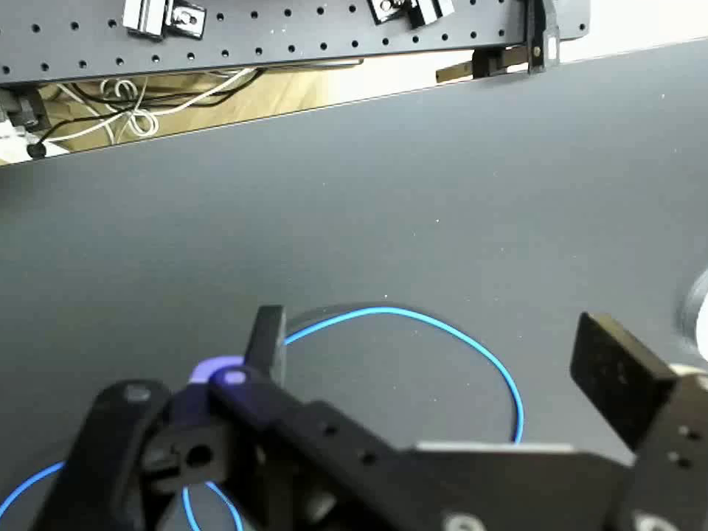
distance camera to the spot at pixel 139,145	502 mm
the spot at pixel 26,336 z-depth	514 mm
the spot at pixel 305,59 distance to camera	522 mm
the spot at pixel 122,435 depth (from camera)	93 mm
